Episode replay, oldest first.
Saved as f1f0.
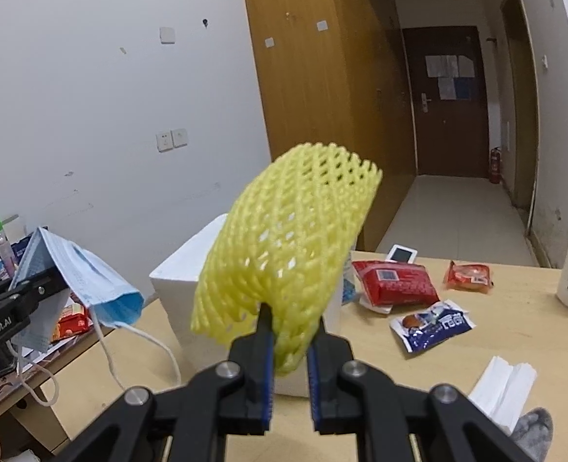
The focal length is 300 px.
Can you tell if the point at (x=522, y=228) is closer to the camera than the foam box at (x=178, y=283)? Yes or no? no
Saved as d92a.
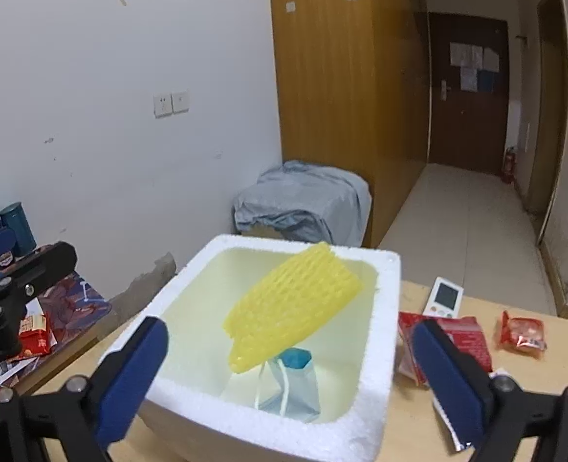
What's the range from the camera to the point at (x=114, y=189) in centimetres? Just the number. 95.4
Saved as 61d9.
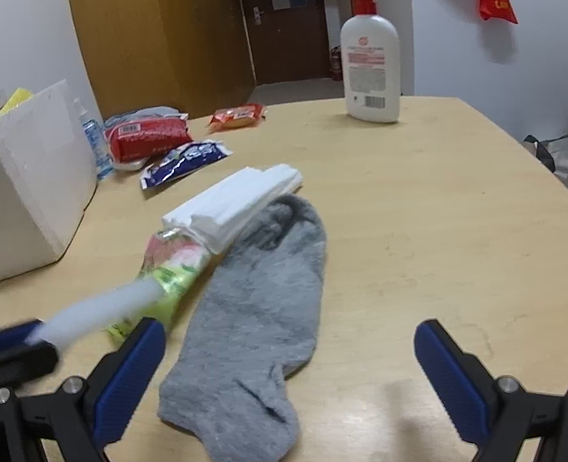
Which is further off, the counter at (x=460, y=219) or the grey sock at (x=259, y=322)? counter
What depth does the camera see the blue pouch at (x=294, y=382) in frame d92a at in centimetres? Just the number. 19.1
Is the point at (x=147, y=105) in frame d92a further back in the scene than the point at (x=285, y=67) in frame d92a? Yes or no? no
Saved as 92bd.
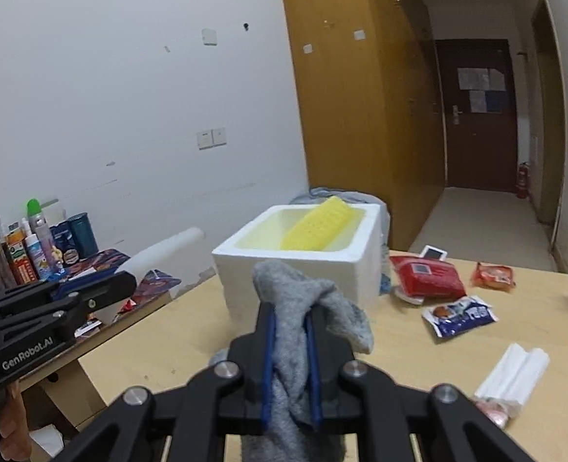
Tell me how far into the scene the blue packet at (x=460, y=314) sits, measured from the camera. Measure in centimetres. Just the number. 36.4
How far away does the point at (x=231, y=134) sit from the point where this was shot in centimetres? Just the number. 144.9
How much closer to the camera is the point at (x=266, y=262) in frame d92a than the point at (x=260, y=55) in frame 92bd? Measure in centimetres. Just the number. 125.4
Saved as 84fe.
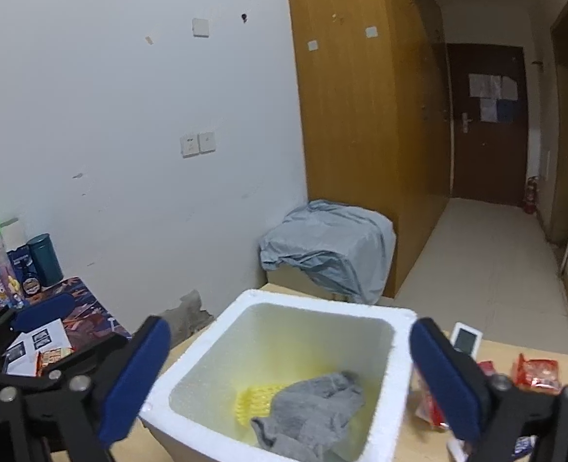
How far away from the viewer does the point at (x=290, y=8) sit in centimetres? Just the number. 143.9
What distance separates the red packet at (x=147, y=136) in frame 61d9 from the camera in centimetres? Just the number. 35.1
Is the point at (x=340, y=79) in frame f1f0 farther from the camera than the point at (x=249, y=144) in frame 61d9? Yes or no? yes
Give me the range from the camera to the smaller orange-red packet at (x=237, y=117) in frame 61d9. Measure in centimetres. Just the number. 41.1
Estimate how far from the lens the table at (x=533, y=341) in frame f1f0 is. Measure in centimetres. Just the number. 27.3
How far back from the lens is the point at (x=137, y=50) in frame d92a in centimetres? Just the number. 86.6
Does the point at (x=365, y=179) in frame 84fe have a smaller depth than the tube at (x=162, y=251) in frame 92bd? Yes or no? no
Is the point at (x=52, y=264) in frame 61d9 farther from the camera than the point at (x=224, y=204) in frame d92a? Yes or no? no
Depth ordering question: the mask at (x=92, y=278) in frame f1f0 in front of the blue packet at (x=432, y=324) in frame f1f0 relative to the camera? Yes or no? yes
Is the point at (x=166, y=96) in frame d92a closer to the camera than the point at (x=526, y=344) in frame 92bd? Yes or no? no
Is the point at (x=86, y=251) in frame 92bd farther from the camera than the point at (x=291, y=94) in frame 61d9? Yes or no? no
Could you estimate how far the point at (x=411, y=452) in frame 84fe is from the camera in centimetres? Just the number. 23.9
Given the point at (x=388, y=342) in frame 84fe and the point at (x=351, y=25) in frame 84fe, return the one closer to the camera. point at (x=388, y=342) in frame 84fe
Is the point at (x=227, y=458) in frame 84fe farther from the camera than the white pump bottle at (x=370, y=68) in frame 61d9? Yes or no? no
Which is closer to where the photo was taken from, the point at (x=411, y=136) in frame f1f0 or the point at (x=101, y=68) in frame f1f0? point at (x=101, y=68) in frame f1f0
